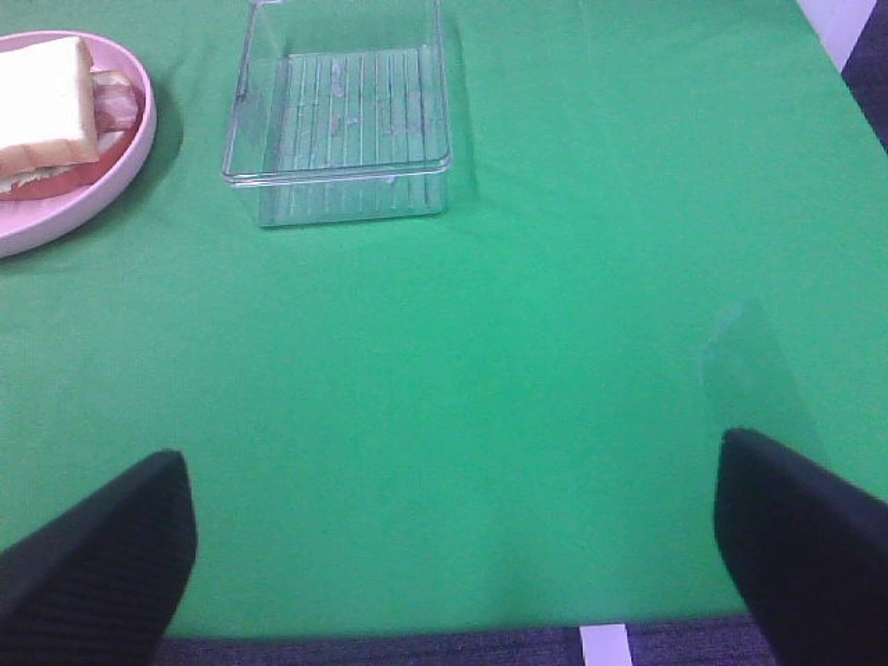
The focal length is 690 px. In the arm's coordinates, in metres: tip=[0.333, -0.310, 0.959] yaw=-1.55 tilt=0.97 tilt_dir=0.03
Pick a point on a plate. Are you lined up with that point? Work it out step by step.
Plate: pixel (29, 222)
Where the gripper would land if it went straight down: below the image
Gap right in the image ≈ -0.235 m
Gap up in the image ≈ 0.230 m
Image right, in the arm's axes = (cos(yaw), sin(yaw)) = (cos(-1.55), sin(-1.55)) = (0.021, -1.000)
Image up, in the arm's axes = (-sin(yaw), cos(yaw)) = (1.000, 0.021)
Move = gap right * image right + gap up * image up = -0.235 * (0.021, -1.000) + 0.230 * (1.000, 0.021) = (0.225, 0.240) m
Target = tip + move = (0.333, -0.310) + (0.225, 0.240) = (0.558, -0.070) m
Distance to move = sqrt(0.225^2 + 0.240^2) = 0.329 m
Lined up (within 0.02 m)? 0.329 >= 0.02, so no
